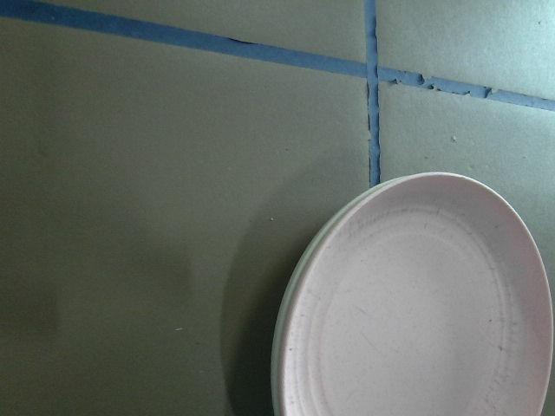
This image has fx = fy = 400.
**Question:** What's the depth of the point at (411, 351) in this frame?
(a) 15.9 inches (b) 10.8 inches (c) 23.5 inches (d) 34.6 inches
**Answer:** b

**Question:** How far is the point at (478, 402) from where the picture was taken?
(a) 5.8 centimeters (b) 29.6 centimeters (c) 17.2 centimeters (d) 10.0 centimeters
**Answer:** b

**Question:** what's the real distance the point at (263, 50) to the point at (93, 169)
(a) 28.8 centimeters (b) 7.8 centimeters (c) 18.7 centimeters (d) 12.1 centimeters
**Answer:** d

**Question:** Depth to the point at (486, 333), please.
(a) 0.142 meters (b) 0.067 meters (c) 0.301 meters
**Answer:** c

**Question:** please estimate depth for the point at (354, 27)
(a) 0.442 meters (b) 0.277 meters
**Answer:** b

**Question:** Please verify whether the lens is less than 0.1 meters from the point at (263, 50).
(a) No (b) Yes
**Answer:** a

